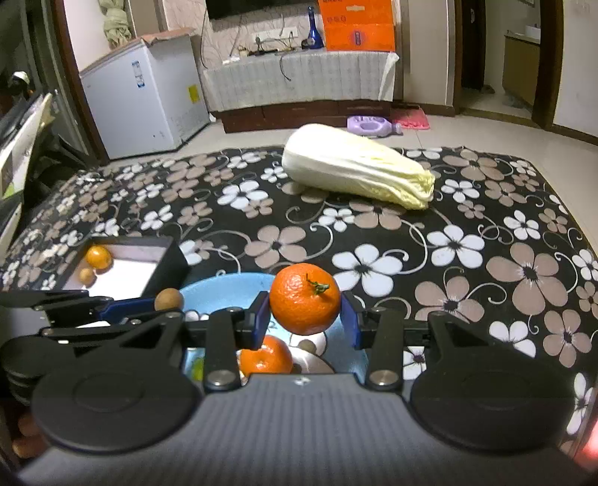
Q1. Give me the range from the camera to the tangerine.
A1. about 0.13 meters

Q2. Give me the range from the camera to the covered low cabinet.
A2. about 1.52 meters

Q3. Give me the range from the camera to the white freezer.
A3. about 1.52 meters

